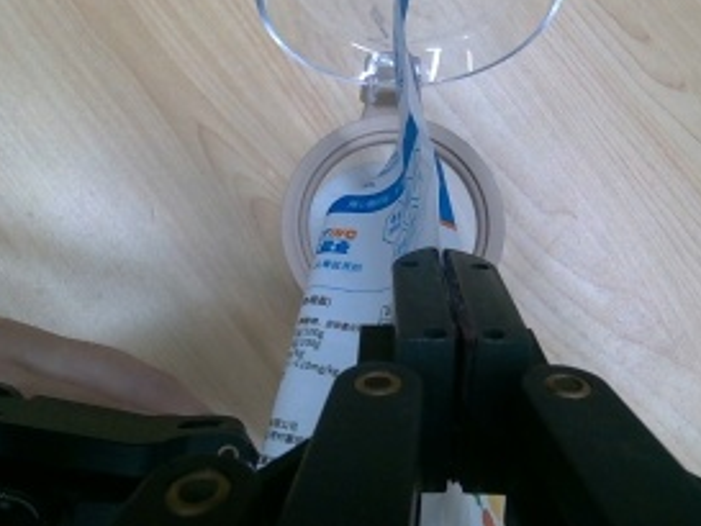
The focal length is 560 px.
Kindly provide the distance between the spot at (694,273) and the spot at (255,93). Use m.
0.253m.
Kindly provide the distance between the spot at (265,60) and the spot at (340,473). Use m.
0.272m.
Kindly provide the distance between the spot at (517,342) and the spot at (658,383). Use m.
0.255m.
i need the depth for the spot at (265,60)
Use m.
0.294m.
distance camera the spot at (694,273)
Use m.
0.289m.
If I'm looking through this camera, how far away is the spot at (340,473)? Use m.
0.058m.
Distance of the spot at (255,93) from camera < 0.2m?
Nope.
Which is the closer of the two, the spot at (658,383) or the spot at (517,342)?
The spot at (517,342).
